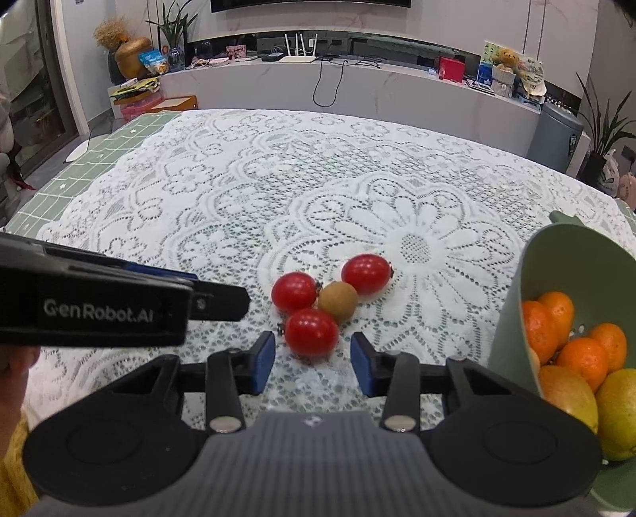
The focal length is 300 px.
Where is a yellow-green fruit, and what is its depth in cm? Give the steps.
Position in the image: (336, 298)
Endpoints: (323, 288), (353, 312)
Apparent span = sqrt((353 - 323)**2 + (312 - 288)**2) = 38 px
Actual span ~ 2.5 cm
Distance = focal length * actual span / apparent span = 300 * 2.5 / 38 = 19.7 cm
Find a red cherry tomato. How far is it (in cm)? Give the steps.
Position in the image: (367, 271)
Endpoints: (350, 258), (384, 287)
Apparent span = sqrt((384 - 350)**2 + (287 - 258)**2) = 45 px
Actual span ~ 3.1 cm
Distance = focal length * actual span / apparent span = 300 * 3.1 / 45 = 20.7 cm
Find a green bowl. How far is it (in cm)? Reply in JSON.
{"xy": [568, 257], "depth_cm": 16.0}
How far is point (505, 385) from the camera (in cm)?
6.5
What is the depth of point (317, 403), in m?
0.163
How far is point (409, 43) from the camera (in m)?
1.318
